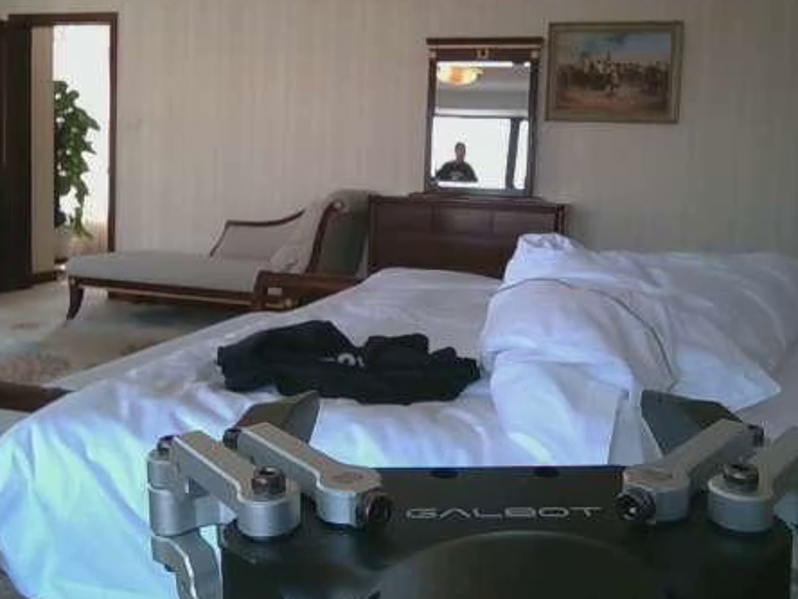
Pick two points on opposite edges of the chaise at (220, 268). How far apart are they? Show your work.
True size ~ 193.2 cm
Edges: (68, 307), (364, 233)
Apparent size = sqrt((364 - 68)**2 + (307 - 233)**2) = 305 px
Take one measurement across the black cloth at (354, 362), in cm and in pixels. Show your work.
True size ~ 44.6 cm
Edges: (218, 350), (477, 373)
Apparent size = sqrt((477 - 218)**2 + (373 - 350)**2) = 260 px
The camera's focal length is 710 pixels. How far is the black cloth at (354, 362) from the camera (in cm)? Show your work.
Distance = focal length * true size / apparent size = 710 * 44.6 / 260 = 121.8 cm
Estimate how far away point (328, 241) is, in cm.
406.9
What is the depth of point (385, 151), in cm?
463.2
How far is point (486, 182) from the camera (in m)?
4.469
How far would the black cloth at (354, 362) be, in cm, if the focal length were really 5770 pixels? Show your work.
Distance = focal length * true size / apparent size = 5770 * 44.6 / 260 = 989.8 cm
